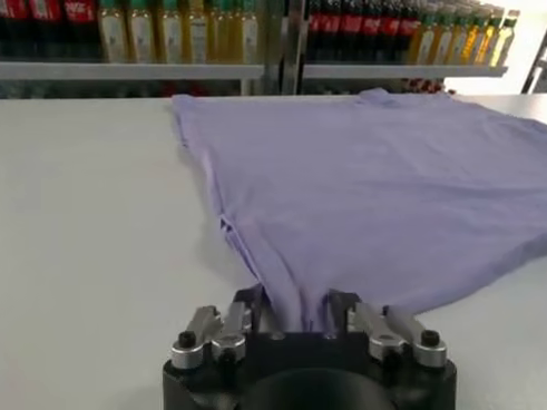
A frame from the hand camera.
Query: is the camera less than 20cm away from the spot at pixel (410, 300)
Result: No.
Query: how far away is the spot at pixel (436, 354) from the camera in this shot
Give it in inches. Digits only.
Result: 5.8
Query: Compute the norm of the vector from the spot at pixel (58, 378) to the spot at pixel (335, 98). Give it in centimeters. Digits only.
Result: 56.8
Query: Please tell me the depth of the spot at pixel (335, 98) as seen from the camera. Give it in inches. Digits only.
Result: 24.8
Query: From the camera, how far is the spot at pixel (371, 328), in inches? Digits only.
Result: 6.7
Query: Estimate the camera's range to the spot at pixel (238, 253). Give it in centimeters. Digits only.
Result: 26.1
